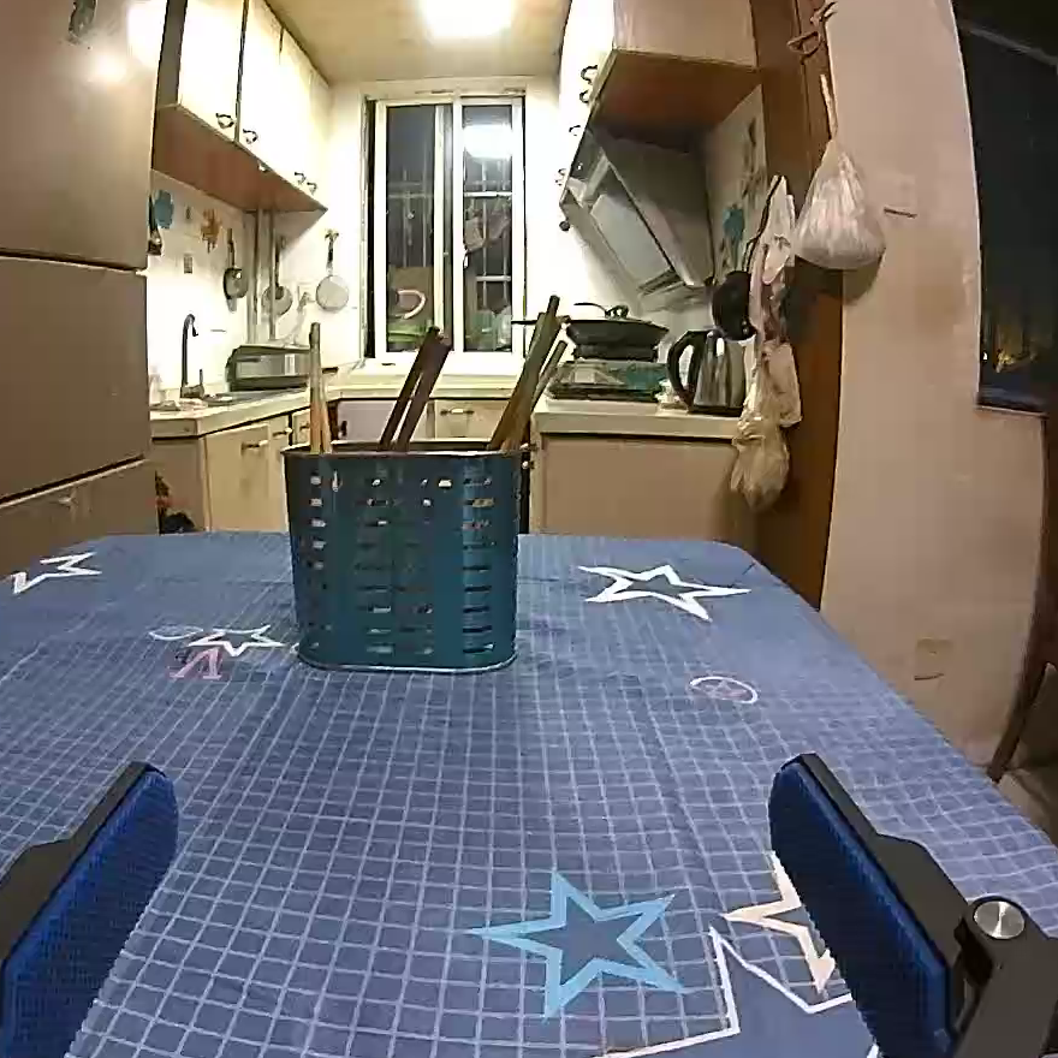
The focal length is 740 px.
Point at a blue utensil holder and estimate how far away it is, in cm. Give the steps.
Pixel: (402, 539)
Endpoints: (292, 557), (516, 557)
Span in pixels = 516 - 292 = 224 px
True span ≈ 14.5 cm
Distance = focal length · true span / span in pixels = 740 · 14.5 / 224 = 47.9 cm
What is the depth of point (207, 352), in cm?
285.3
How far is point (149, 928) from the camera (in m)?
0.23
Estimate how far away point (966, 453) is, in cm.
131.2
